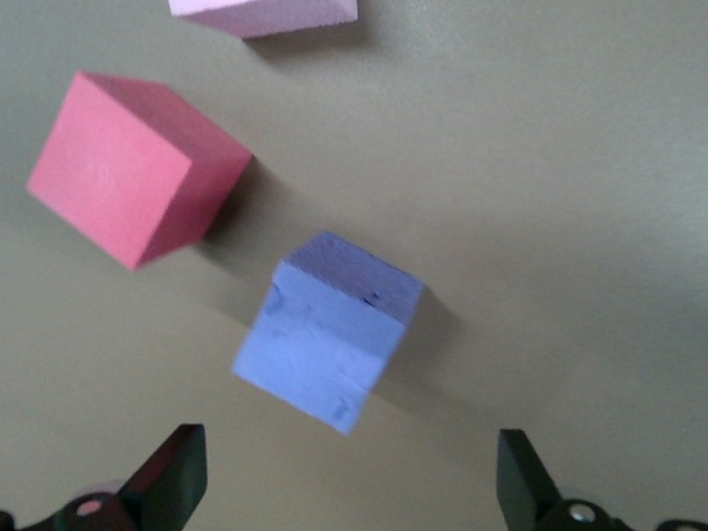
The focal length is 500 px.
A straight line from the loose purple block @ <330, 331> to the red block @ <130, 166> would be 10.8 centimeters long.
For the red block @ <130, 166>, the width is 8.3 centimeters.
